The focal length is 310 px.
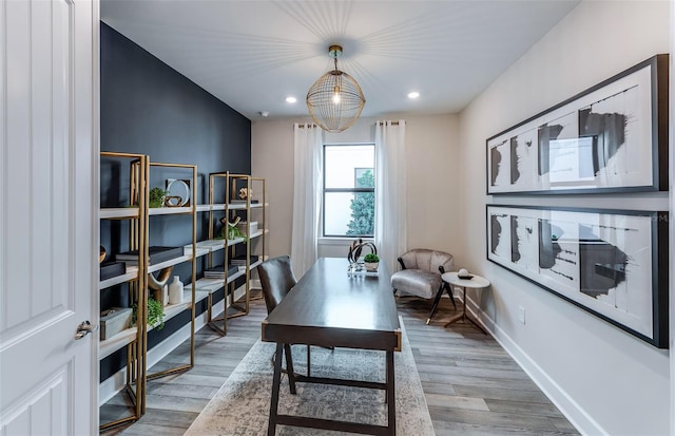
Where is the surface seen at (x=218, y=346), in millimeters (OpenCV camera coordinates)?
(-1117, 1211, 2891)

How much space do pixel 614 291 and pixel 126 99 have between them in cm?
335

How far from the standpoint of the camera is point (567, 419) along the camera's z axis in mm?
1935

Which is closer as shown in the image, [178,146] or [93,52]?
[93,52]

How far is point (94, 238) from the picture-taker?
126cm

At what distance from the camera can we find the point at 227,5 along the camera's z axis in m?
1.95

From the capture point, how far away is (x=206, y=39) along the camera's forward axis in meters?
2.35

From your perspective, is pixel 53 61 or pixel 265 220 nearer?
pixel 53 61

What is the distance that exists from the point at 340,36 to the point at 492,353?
118 inches

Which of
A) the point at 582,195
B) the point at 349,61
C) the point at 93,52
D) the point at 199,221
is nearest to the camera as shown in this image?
the point at 93,52

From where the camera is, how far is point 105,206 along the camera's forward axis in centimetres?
213

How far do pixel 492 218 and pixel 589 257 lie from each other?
1.39m

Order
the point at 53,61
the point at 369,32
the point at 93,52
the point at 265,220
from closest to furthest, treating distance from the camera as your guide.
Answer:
1. the point at 53,61
2. the point at 93,52
3. the point at 369,32
4. the point at 265,220

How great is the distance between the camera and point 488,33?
2.27 meters

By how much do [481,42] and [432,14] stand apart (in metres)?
0.61

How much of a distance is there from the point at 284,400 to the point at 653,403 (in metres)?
1.99

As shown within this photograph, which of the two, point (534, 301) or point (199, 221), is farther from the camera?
point (199, 221)

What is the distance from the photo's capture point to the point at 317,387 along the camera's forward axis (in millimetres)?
2248

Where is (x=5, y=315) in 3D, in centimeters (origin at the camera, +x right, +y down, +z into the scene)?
(-96, 28, 89)

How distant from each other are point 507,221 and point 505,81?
51.9 inches

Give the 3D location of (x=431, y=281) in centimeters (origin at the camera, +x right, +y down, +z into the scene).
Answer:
(111, 74, 361)

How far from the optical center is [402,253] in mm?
4344

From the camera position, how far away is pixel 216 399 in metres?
2.11
